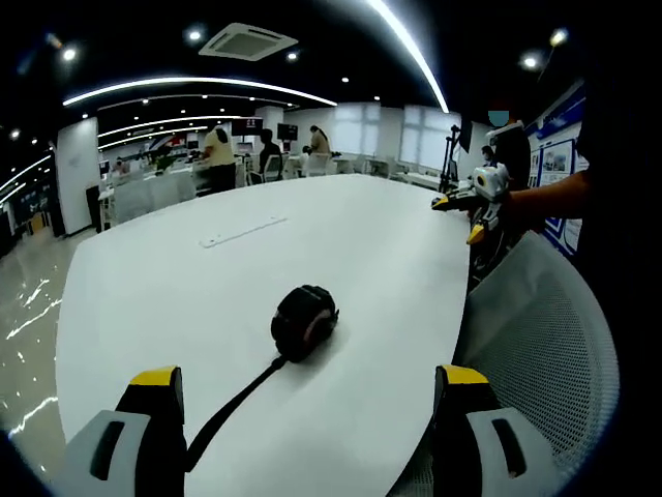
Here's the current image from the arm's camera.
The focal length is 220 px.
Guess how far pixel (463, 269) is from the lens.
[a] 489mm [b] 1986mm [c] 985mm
a
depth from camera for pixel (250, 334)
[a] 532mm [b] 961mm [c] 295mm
c
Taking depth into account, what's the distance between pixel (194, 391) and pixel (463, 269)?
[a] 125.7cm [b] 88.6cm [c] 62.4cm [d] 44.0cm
c
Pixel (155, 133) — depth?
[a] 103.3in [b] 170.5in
b
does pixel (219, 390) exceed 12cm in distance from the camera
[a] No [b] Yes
b
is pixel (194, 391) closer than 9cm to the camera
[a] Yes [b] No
b
